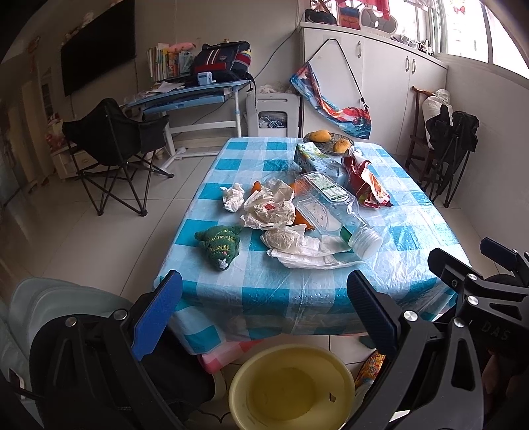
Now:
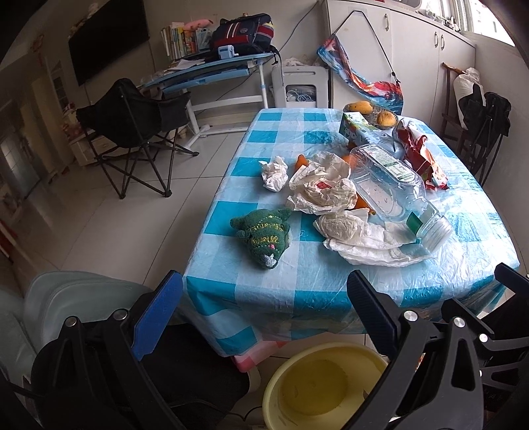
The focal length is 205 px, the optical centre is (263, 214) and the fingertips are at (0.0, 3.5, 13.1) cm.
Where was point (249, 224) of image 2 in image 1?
[208, 236]
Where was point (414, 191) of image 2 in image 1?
[347, 209]
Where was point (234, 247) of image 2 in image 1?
[197, 255]
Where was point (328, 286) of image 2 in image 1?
[269, 284]
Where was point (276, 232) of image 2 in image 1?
[229, 242]
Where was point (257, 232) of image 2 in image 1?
[214, 242]
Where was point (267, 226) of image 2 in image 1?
[222, 238]
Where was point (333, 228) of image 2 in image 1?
[274, 240]
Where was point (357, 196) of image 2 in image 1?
[295, 215]
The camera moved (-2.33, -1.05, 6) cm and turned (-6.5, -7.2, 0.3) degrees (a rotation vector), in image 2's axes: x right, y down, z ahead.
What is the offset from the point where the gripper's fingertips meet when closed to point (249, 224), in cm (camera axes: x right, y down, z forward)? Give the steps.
Same point in image 1: (208, 236)
Lens distortion: too large to triangulate
Depth ≈ 20.2 cm
Right of the camera = (x - centre x) * depth / focal length = (249 - 263) * 20.2 / 205 = -1.4 cm
Down from the camera = (y - centre y) * depth / focal length = (224 - 214) * 20.2 / 205 = 1.0 cm
Offset = (right, down, depth) - fingertips = (-1.4, 1.0, 20.2) - (0.0, 3.5, 13.1) = (-1.4, -2.5, 7.1) cm
If I closed now, would that point be between the fingertips? no
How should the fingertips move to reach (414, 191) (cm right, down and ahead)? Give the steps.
Same point in image 1: (347, 209)
Lens distortion: too large to triangulate
Depth ≈ 17.3 cm
Right of the camera ≈ 16.2 cm
Down from the camera ≈ -2.5 cm
Offset = (right, down, depth) - fingertips = (16.2, -2.5, 17.3) - (0.0, 3.5, 13.1) = (16.2, -6.0, 4.2) cm
If I closed now, would that point be between the fingertips? no
